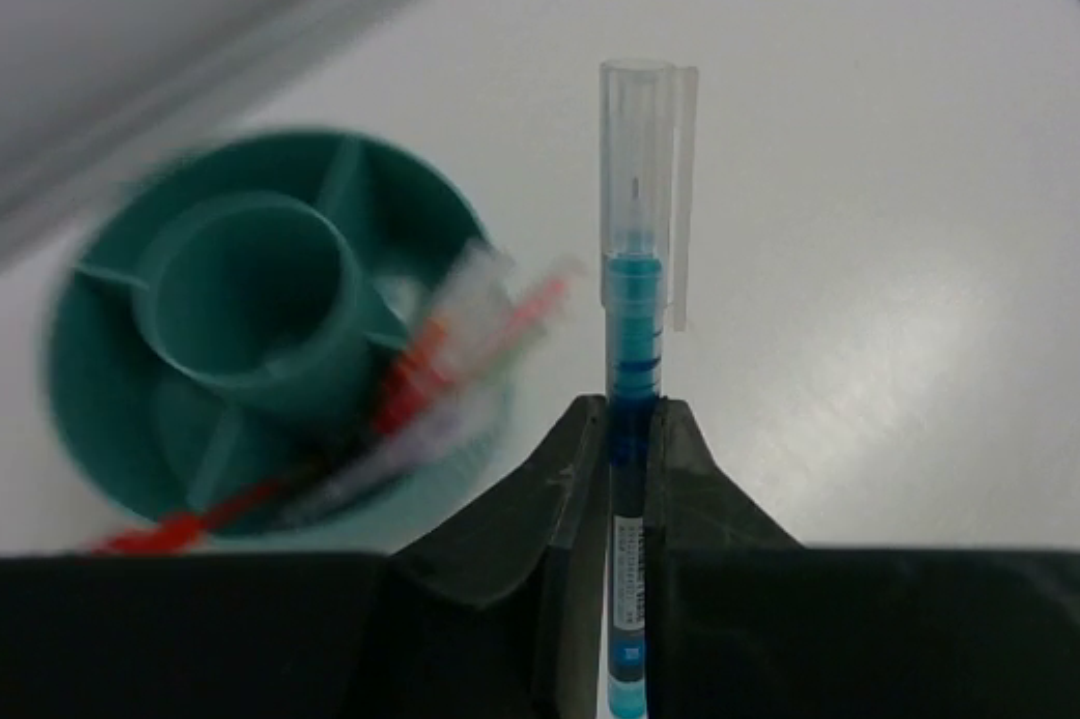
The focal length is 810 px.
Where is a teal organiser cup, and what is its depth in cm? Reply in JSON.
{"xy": [233, 315], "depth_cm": 28.2}
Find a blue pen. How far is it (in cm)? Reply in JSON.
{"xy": [639, 212], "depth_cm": 13.7}
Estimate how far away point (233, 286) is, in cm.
27.6
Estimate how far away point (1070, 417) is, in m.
0.373
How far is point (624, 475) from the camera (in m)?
0.148
